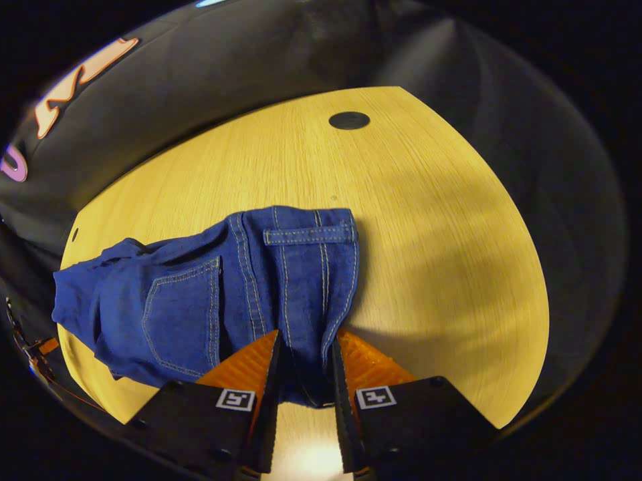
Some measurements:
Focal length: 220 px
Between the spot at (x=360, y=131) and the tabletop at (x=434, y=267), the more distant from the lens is the spot at (x=360, y=131).
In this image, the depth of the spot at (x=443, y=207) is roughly 0.16 metres.
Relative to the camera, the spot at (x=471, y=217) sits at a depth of 0.15 metres.
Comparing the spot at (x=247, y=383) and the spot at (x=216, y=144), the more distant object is the spot at (x=216, y=144).
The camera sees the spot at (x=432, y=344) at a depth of 0.12 metres.
